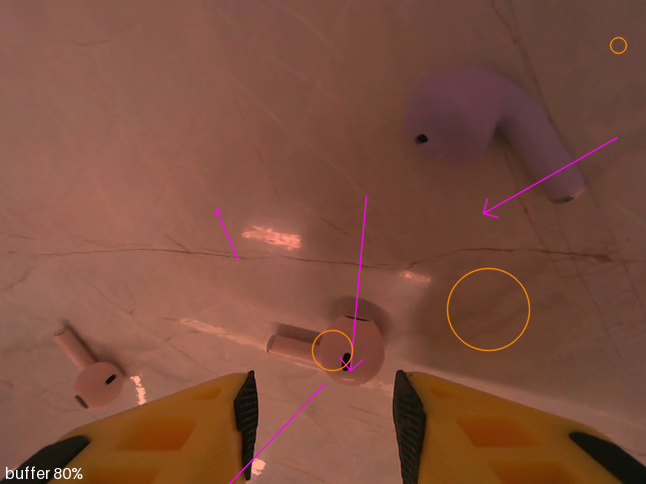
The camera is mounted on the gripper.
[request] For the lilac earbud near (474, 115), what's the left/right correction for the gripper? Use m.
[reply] right: 0.023
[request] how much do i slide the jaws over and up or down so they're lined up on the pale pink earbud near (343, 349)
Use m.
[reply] right: 0.005, up: 0.006
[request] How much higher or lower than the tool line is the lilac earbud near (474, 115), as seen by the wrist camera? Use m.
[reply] up: 0.063
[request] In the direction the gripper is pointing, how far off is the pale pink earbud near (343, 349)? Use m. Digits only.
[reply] 0.009
